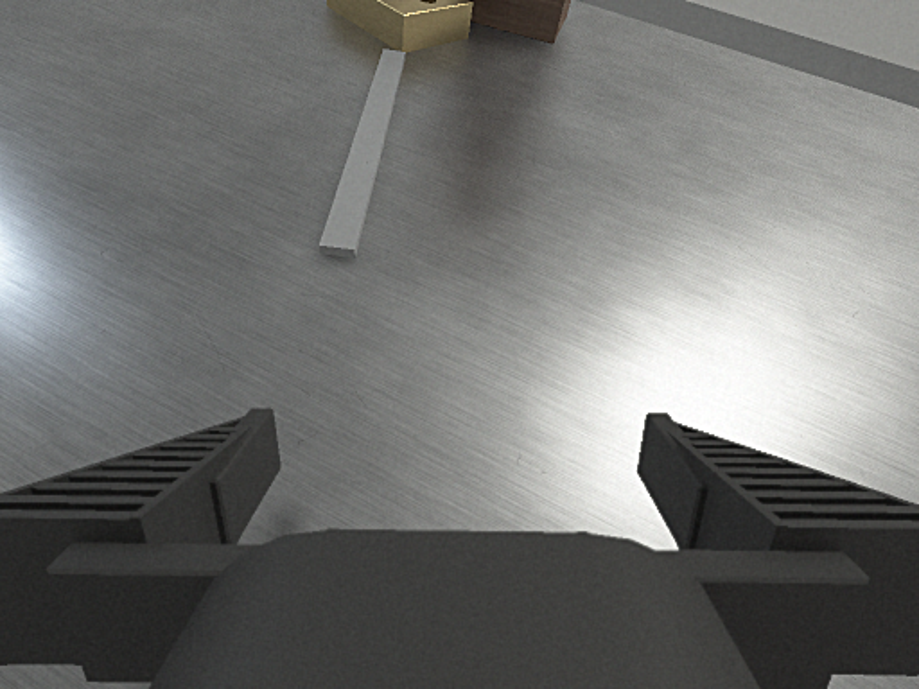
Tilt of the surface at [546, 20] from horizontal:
90 degrees
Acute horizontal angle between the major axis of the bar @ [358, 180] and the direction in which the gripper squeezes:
89 degrees
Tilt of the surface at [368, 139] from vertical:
90 degrees
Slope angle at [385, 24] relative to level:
90 degrees
